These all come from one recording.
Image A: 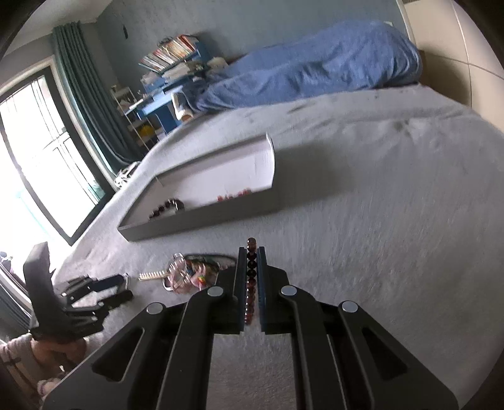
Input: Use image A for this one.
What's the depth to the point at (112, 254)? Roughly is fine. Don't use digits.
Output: twelve inches
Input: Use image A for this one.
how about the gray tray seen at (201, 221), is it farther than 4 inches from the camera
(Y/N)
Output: Y
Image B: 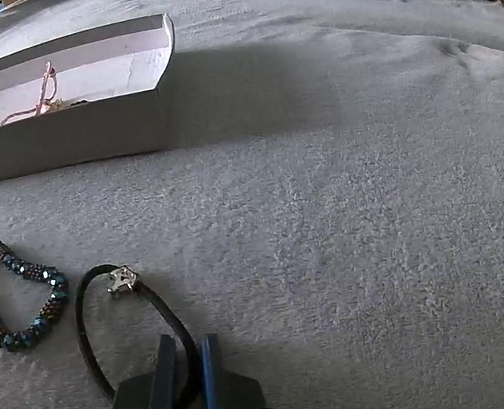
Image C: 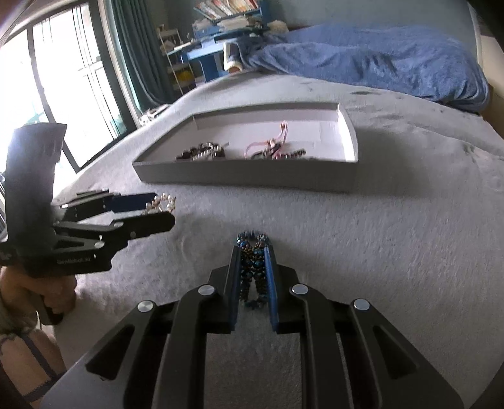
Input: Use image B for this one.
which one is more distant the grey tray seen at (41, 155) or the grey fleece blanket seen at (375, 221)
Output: the grey tray
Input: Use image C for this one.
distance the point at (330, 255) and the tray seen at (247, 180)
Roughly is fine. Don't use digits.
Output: four inches
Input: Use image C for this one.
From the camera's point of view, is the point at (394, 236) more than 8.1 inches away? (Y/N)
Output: N
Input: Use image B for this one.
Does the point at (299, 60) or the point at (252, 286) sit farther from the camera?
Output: the point at (299, 60)
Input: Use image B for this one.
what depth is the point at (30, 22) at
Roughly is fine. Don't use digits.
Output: twenty-five inches
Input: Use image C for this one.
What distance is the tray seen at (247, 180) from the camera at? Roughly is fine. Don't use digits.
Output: eight inches
